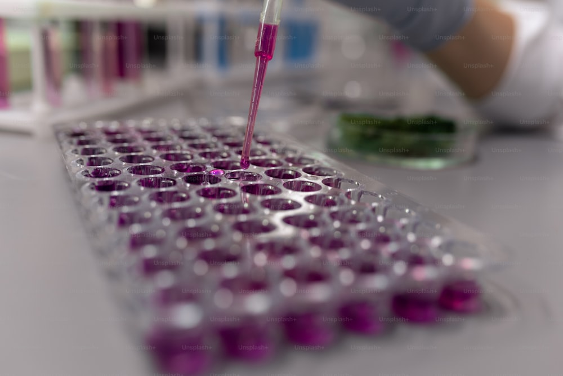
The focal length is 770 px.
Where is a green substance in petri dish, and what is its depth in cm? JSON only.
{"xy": [397, 135], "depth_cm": 45.9}
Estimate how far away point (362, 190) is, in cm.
35.7
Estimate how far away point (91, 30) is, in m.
0.537
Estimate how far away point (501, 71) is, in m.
0.529
